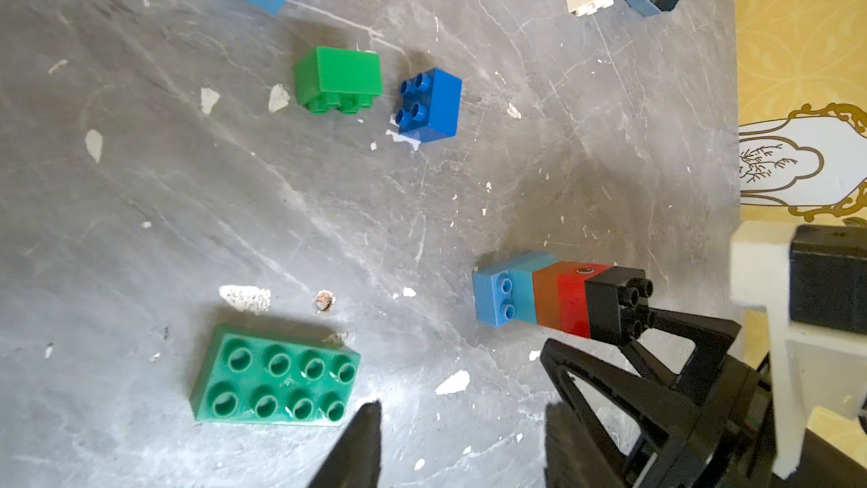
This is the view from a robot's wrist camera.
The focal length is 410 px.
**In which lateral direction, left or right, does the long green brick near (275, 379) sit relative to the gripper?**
Left

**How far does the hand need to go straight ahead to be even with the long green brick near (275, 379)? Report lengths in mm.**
62 millimeters

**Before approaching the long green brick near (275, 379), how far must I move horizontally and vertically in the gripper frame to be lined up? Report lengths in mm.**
79 millimeters left, then 58 millimeters down

